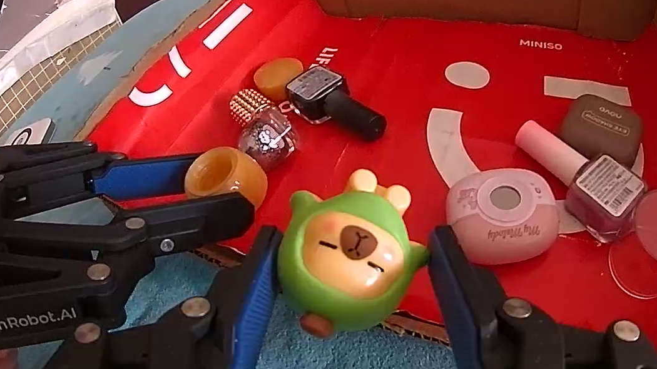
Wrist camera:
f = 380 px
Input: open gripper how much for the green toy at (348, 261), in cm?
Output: 4 cm
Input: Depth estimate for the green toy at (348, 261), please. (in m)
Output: 0.10 m
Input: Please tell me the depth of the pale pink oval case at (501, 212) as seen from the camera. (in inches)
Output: 6 in
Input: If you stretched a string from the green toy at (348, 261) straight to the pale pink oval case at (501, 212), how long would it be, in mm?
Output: 82 mm
